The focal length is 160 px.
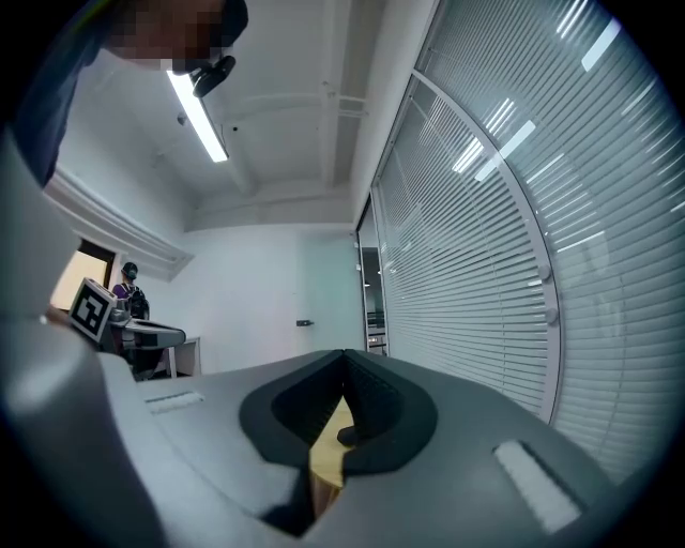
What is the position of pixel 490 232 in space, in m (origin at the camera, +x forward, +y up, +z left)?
(0.413, 0.124, -0.477)

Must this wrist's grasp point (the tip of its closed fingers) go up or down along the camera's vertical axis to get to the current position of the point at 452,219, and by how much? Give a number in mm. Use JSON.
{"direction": "up", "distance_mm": 267}

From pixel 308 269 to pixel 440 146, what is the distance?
1.999 m

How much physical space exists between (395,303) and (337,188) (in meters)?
2.449

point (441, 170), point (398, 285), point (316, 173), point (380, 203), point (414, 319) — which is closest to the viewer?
point (441, 170)

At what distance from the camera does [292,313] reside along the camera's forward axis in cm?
207.6

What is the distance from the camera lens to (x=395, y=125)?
0.885 m

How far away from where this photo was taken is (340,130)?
1.851 metres

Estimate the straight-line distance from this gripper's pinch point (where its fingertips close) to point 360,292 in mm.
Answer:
2140

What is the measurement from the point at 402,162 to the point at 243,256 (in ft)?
7.760

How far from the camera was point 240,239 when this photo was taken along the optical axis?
7.430ft

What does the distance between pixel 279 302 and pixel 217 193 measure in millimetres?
2557

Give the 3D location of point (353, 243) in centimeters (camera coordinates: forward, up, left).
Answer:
(239.2, 41.0, -13.5)

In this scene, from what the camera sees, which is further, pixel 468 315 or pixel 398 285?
pixel 398 285

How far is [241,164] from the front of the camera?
1.989m

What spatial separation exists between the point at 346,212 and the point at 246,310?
2189mm

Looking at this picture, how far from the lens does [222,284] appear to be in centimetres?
207.7

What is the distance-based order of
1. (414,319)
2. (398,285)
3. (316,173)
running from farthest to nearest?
(316,173) → (398,285) → (414,319)

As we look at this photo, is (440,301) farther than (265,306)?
No

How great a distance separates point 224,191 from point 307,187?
5.474 ft

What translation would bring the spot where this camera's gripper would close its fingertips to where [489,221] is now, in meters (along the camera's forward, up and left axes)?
(0.307, 0.218, -0.486)

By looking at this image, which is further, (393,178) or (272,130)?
(272,130)

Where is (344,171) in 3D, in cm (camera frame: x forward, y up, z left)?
(263.2, 178.1, 1.1)

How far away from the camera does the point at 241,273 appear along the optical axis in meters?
2.141

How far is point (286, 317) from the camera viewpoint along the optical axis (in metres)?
2.056

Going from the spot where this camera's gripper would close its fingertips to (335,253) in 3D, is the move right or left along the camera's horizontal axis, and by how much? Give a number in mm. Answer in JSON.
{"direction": "left", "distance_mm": 127}

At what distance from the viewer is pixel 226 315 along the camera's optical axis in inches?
77.81
